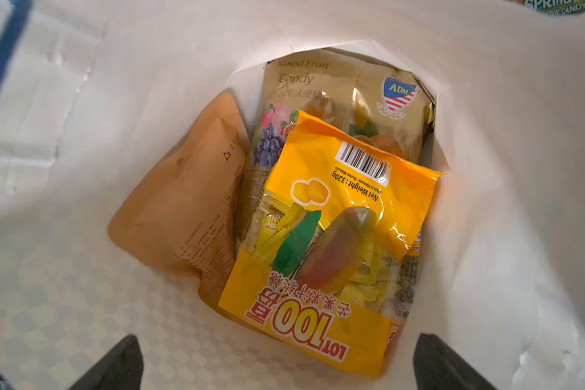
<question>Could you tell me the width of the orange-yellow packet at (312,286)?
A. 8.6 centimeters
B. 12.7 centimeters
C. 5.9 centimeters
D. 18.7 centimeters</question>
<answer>B</answer>
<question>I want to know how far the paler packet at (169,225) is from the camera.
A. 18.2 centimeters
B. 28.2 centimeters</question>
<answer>B</answer>
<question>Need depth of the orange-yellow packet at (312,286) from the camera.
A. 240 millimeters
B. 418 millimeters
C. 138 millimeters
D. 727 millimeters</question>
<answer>A</answer>
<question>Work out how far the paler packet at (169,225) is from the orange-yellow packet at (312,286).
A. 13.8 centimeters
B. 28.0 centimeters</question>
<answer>A</answer>
